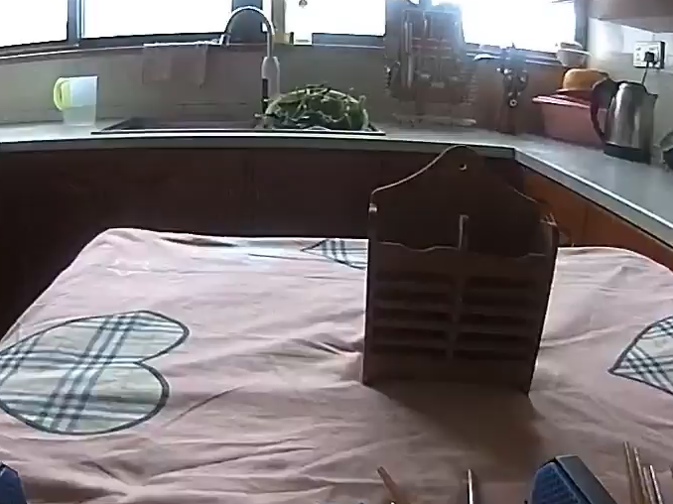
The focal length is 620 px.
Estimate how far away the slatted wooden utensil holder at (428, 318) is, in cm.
51.0
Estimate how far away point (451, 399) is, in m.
0.461
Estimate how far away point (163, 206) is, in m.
1.633
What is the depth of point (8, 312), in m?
1.730
